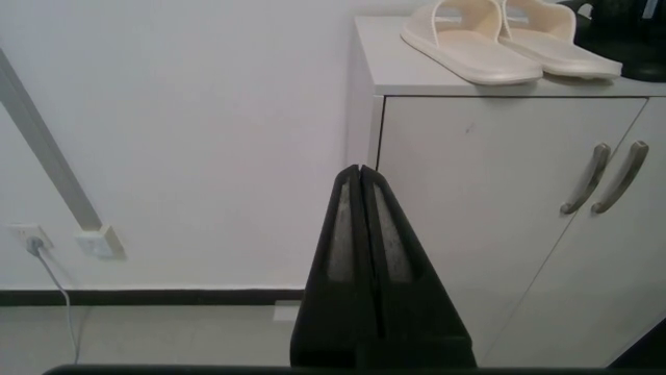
- please estimate depth for point x=569, y=281
Answer in centimetres.
- It's about 40.0 centimetres away.
- Could you estimate how far point x=177, y=274 is from the camera? Answer in centimetres.
- 70.4 centimetres, roughly.
- Which of point x=253, y=78 and point x=43, y=203 is at the front, depth-wise?
- Point x=253, y=78, I think.
- Estimate the camera's range to point x=144, y=269. Answer in centimetres.
- 69.2 centimetres or so.
- Let me check the distance from point x=253, y=78 to point x=177, y=274. Answer in centimetres.
- About 45.8 centimetres.
- Point x=654, y=272 is less than 17 centimetres from camera, true? Yes or no?
- No
- Guess how far point x=331, y=140 is from the lens. Answer in centimetres.
- Maybe 51.9 centimetres.
- What's the 3D distance point x=331, y=140 to point x=569, y=281? Answer in centimetres.
- It comes to 36.0 centimetres.
